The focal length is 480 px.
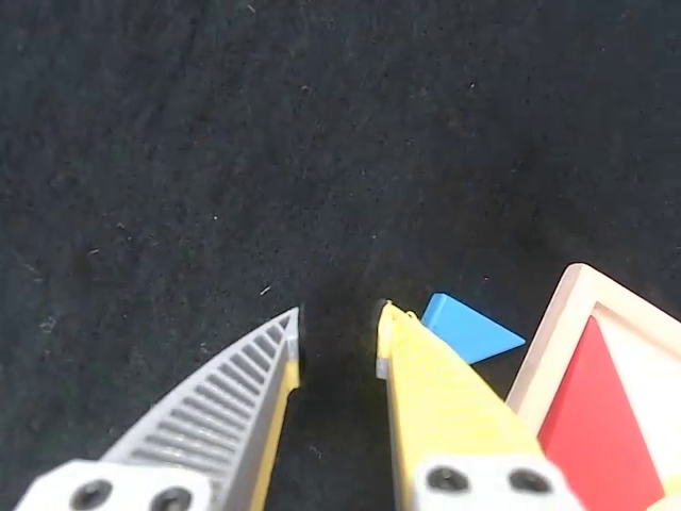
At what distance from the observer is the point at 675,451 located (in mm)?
162

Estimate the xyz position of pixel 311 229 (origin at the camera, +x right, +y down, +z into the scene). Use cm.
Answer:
(-0.6, -0.6, 15.6)

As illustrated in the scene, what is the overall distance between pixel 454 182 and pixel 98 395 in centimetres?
13.1

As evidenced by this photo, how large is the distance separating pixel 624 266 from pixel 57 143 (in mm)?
193

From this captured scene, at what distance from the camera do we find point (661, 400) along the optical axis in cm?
16.1

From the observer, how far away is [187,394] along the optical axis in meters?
0.096

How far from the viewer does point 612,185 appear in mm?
177

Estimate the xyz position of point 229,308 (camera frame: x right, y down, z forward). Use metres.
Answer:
(-0.031, 0.018, 0.150)

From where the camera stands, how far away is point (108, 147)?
147mm

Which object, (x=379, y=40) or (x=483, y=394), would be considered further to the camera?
(x=379, y=40)

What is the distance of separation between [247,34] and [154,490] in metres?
0.136

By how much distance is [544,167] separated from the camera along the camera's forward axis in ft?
0.566

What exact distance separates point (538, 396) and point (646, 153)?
0.333ft

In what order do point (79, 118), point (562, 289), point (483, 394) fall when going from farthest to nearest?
point (562, 289) > point (79, 118) > point (483, 394)

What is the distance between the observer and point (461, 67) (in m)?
0.169

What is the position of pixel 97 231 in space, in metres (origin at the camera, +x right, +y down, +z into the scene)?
(-0.069, -0.005, 0.145)

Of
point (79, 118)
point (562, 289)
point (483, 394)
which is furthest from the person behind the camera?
point (562, 289)

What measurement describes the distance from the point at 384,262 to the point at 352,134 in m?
0.044

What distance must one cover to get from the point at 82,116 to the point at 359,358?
0.370 ft

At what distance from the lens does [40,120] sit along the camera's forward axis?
0.144 metres

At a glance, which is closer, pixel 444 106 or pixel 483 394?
pixel 483 394

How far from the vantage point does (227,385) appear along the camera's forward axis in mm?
100

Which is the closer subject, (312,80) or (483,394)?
(483,394)
